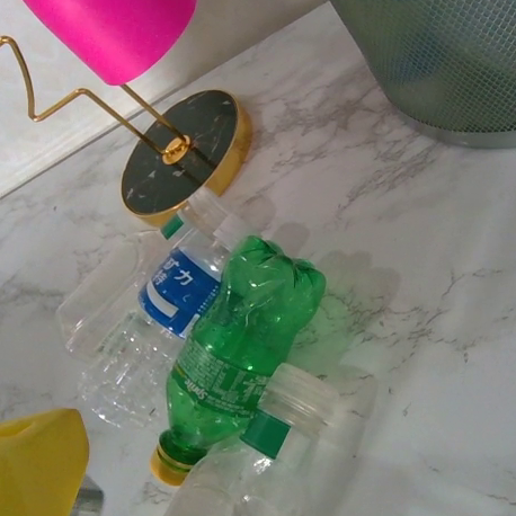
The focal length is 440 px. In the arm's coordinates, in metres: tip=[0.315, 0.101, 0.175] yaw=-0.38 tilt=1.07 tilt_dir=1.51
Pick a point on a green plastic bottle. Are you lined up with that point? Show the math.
Green plastic bottle: pixel (238, 344)
Where the gripper would land if lowered straight down: (471, 493)
Gap right in the picture ≈ -0.101 m
Gap up in the picture ≈ 0.075 m
Picture right, in the arm's axes = (cos(yaw), sin(yaw)) = (cos(-0.38), sin(-0.38)) = (0.929, -0.371)
Picture up, in the arm's axes = (-sin(yaw), cos(yaw)) = (0.371, 0.929)
Move = gap right × picture right + gap up × picture up = -0.101 × (0.929, -0.371) + 0.075 × (0.371, 0.929) = (-0.066, 0.107) m
New position = tip + move = (0.315, 0.101) + (-0.066, 0.107) = (0.249, 0.208) m
Length of the move = √((-0.066)² + 0.107²) = 0.126 m
Lined up (within 0.02 m)? 0.126 ≥ 0.02, so no
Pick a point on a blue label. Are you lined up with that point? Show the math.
Blue label: pixel (180, 291)
Where the gripper would land if lowered straight down: (471, 493)
Gap right in the picture ≈ -0.146 m
Gap up in the picture ≈ 0.117 m
Picture right, in the arm's axes = (cos(yaw), sin(yaw)) = (cos(-0.38), sin(-0.38)) = (0.929, -0.371)
Picture up, in the arm's axes = (-sin(yaw), cos(yaw)) = (0.371, 0.929)
Move = gap right × picture right + gap up × picture up = -0.146 × (0.929, -0.371) + 0.117 × (0.371, 0.929) = (-0.092, 0.163) m
New position = tip + move = (0.315, 0.101) + (-0.092, 0.163) = (0.223, 0.264) m
Length of the move = √((-0.092)² + 0.163²) = 0.187 m
Lined up (within 0.02 m)? 0.187 ≥ 0.02, so no
